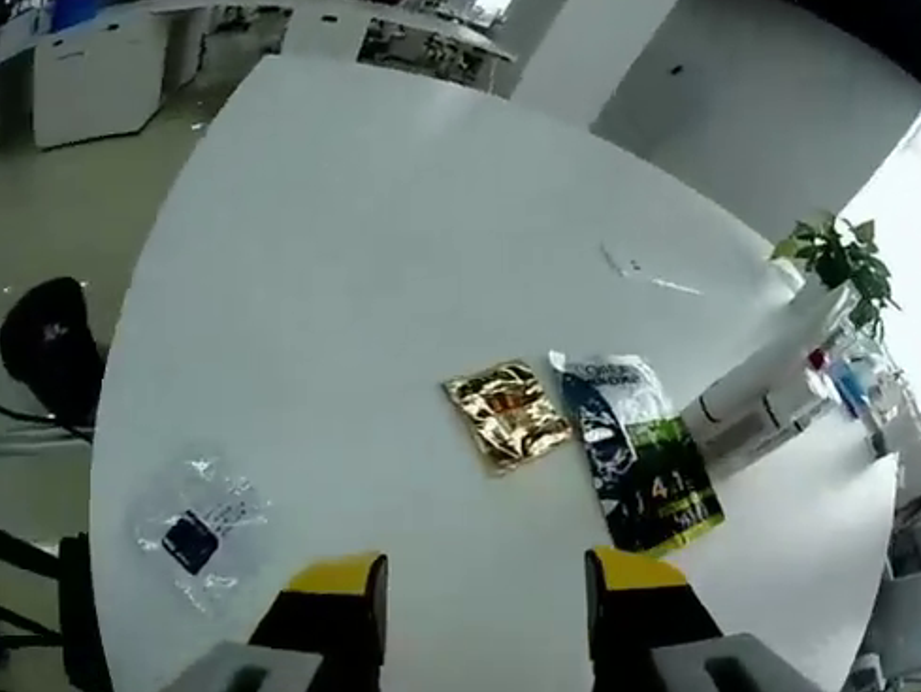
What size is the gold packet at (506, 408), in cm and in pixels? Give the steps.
True size ≈ 6.0 cm
Endpoints: (483, 371), (537, 455)
Apparent size = sqrt((537 - 483)^2 + (455 - 371)^2) = 100 px
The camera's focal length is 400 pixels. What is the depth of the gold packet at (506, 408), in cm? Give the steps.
Depth = focal length * true size / apparent size = 400 * 6.0 / 100 = 24.0 cm
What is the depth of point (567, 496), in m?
0.22
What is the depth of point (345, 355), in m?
0.21
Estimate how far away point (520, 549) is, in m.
0.18
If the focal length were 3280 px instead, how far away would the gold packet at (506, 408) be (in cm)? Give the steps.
Depth = focal length * true size / apparent size = 3280 * 6.0 / 100 = 196.8 cm
